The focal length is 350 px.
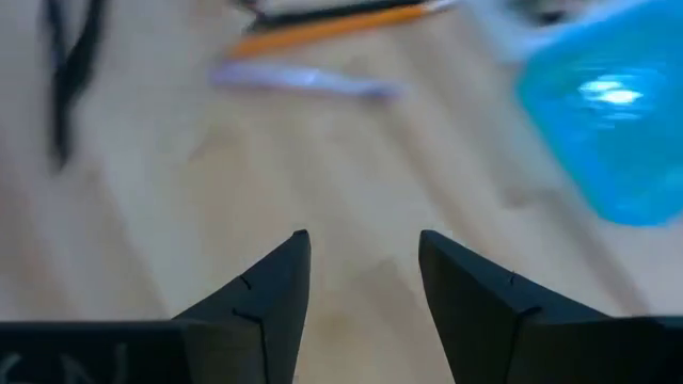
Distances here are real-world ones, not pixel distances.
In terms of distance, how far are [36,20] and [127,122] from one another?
0.104m

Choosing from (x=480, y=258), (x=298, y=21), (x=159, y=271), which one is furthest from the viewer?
(x=298, y=21)

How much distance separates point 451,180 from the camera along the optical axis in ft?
0.785

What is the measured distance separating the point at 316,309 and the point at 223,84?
16.5 centimetres

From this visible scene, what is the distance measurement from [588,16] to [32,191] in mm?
423

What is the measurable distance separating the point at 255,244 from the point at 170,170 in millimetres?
75

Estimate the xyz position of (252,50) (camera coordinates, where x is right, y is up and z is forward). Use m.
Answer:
(-0.065, 0.103, 0.250)

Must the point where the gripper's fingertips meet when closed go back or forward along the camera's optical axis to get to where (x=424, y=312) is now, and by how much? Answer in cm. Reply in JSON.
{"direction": "forward", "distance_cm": 10.6}

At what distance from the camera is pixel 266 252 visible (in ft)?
0.710

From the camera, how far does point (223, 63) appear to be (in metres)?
0.246

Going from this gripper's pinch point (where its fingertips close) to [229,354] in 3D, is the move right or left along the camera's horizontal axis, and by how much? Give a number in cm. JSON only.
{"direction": "left", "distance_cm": 2.4}

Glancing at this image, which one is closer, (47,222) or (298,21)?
(47,222)

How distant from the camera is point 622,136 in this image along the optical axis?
0.256 meters

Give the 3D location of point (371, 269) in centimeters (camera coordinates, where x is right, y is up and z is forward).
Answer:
(1.9, -4.8, 21.9)

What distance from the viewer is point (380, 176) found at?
0.772 feet

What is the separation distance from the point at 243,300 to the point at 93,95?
0.242 meters

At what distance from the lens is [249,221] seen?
0.220m

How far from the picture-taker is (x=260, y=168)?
0.230 m

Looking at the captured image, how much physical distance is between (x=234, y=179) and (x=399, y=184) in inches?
4.31

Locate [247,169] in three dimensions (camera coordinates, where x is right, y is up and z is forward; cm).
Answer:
(-6.3, 1.6, 22.9)

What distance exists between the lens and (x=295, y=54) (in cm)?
25.3

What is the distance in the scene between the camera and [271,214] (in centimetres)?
22.2

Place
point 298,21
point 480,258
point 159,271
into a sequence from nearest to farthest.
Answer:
1. point 480,258
2. point 159,271
3. point 298,21

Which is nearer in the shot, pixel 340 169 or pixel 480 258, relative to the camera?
pixel 480 258

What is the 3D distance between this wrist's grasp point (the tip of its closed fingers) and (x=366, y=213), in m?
0.119

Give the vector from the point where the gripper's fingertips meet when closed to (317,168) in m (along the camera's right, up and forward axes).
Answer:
(-0.027, 0.035, 0.124)
